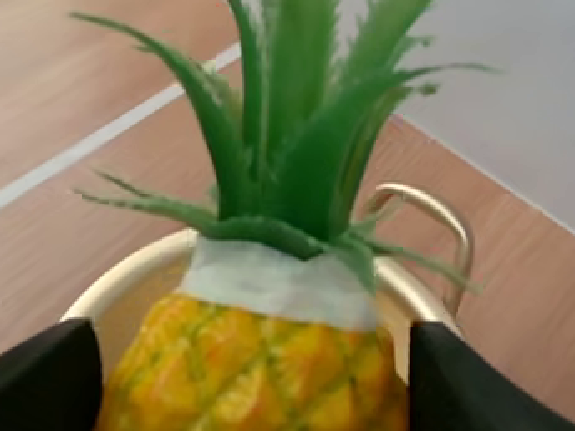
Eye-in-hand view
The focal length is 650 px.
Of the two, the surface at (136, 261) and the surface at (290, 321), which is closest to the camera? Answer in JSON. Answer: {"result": "surface at (290, 321)"}
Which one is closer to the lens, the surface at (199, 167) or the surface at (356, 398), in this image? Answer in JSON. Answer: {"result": "surface at (356, 398)"}
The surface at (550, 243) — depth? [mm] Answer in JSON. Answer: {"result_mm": 351}
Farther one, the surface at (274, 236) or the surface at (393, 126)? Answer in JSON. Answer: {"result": "surface at (393, 126)"}
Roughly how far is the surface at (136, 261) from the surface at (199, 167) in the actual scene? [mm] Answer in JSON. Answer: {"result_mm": 130}
